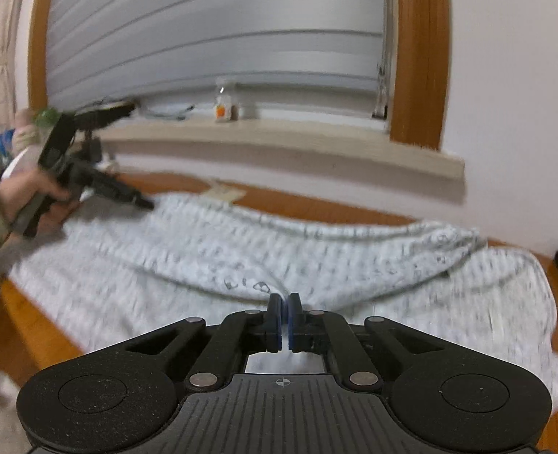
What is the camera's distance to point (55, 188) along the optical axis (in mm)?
268

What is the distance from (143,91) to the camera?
582 mm

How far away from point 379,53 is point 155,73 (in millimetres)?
511

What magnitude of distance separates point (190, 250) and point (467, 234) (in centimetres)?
31.2

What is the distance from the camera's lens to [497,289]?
0.235m

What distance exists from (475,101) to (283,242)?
0.329m

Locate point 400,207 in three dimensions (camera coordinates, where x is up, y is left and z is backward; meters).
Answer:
(0.032, -0.188, -0.397)

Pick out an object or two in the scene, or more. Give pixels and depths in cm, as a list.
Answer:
- garment (205, 254): 26.6 cm

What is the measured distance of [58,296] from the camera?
0.659ft

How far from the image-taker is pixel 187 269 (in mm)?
241

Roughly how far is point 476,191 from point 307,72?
13.58 inches

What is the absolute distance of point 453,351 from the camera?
0.059 meters

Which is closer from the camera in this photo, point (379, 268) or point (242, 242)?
point (379, 268)

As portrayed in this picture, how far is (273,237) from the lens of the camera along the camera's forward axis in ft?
1.019

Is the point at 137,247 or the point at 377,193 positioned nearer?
the point at 137,247

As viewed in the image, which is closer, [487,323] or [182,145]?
[487,323]

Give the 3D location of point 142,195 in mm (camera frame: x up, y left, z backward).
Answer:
(45, 194, -352)

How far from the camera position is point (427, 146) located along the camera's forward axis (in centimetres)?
33.0
